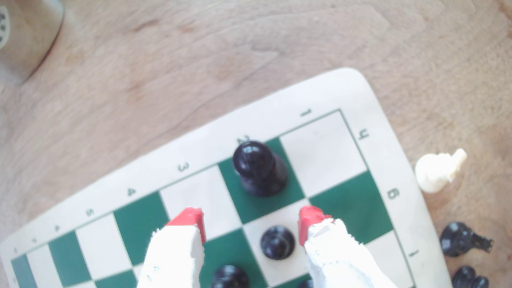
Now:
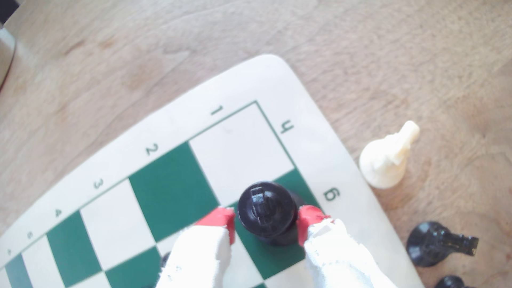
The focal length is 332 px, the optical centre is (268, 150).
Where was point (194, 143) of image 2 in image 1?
[285, 139]
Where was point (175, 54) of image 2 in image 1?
[263, 53]
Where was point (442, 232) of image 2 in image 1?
[471, 233]
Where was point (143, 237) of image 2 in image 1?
[230, 219]
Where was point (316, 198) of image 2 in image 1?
[381, 195]
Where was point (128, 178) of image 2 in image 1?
[217, 164]
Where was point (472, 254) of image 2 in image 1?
[488, 251]
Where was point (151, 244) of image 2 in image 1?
[237, 226]
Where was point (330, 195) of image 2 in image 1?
[391, 194]
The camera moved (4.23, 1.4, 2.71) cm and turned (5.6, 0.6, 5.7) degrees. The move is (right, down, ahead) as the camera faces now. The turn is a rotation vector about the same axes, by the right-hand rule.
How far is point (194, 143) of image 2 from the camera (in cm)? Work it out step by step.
Same point in image 1: (285, 139)
Lens distortion: small
Without the rotation = (285, 139) rotated by (-5.6, -0.6, -5.7) degrees = (282, 170)
Parallax in x = 282 - 194 = 88 px
Pixels from centre = 282 - 268 = 14 px
Depth = (focal length * move right - pixels from centre * move ahead) / parallax = (332 * 4.23 - 14 * 2.71) / 88 = (1404.36 - 37.94) / 88 = 1366.42 / 88 = 15.5 cm
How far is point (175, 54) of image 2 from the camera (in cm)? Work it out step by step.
Same point in image 1: (263, 53)
Lens distortion: too large to triangulate
Depth ~ 17.1 cm
